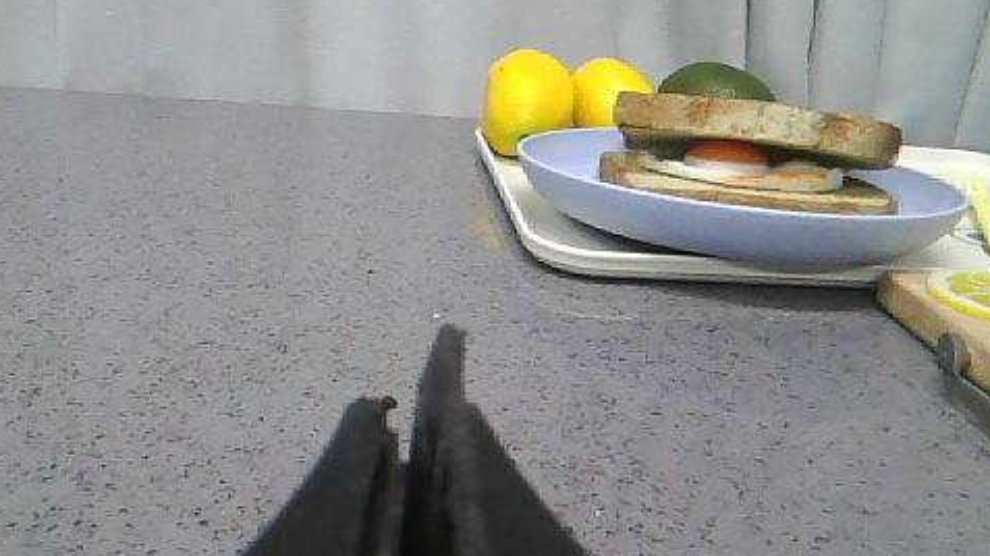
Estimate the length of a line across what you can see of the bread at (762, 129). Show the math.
Physical size ≈ 13.9 cm
Edge pixels: (614, 117), (901, 142)
Size in the image = sqrt((901 - 614)^2 + (142 - 117)^2) = 288 px
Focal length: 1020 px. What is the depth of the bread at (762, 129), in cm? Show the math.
Distance from the camera = focal length * physical size / size in the image = 1020 * 13.9 / 288 = 49.2 cm
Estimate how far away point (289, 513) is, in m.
0.092
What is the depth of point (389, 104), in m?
0.790
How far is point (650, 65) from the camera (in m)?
0.790
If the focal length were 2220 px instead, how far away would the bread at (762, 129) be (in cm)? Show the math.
Distance from the camera = focal length * physical size / size in the image = 2220 * 13.9 / 288 = 107.1 cm
